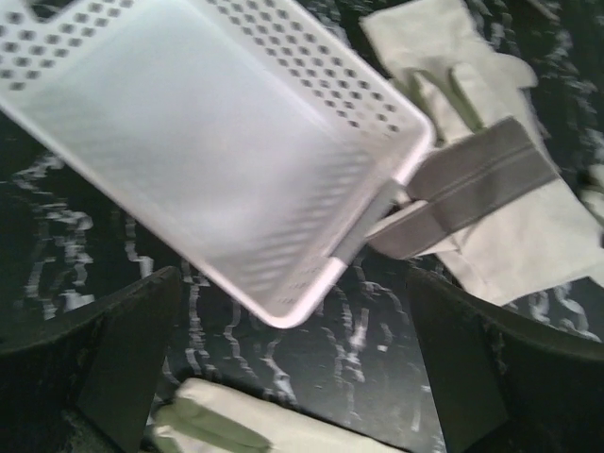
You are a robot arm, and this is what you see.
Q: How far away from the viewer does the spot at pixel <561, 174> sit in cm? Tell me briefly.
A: Approximately 43.8 cm.
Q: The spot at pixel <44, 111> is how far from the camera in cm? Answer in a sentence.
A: The spot at pixel <44, 111> sits about 30.5 cm away.
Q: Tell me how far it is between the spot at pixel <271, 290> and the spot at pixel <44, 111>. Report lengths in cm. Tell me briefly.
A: Somewhere around 24.2 cm.
